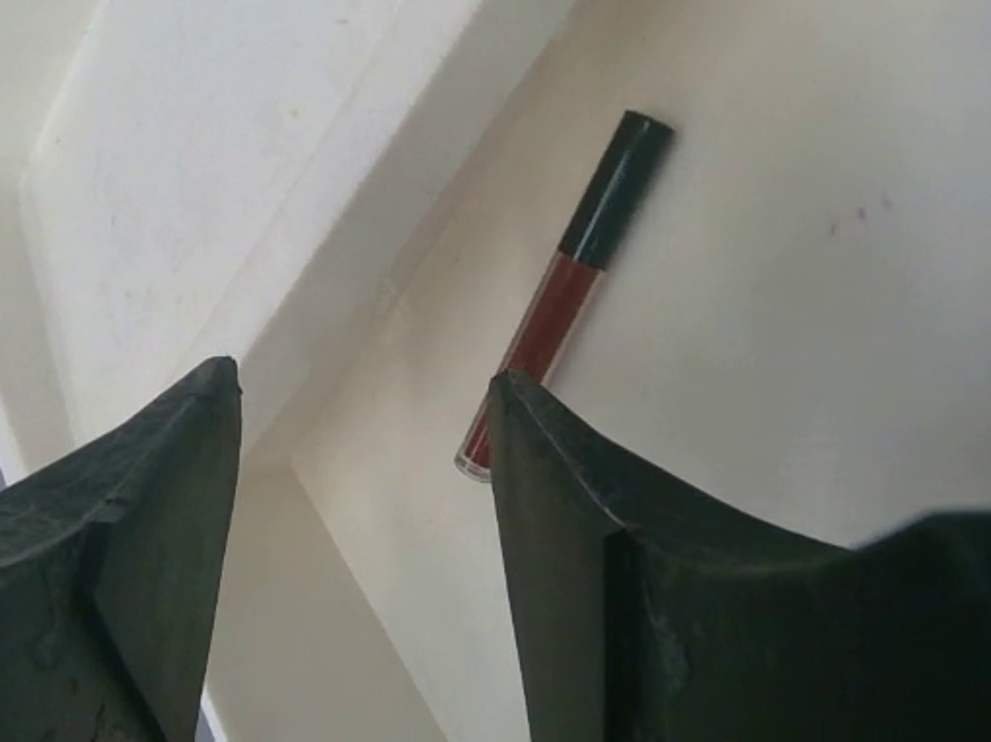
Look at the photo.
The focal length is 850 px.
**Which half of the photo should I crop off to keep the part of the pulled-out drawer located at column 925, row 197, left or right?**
Left

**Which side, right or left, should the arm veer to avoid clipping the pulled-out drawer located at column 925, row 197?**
Left

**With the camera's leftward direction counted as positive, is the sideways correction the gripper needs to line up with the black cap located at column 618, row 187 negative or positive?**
Negative

